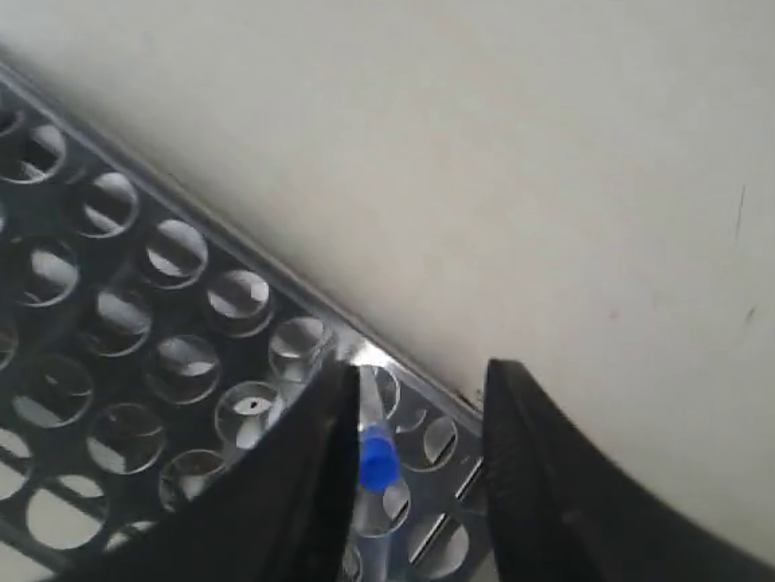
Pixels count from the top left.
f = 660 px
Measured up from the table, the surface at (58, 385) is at 0.081 m.
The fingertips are 0.185 m off the table.
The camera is 0.302 m above the table.
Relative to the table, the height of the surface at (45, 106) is 0.085 m.
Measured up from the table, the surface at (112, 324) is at 0.083 m.
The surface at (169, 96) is 0.000 m above the table.
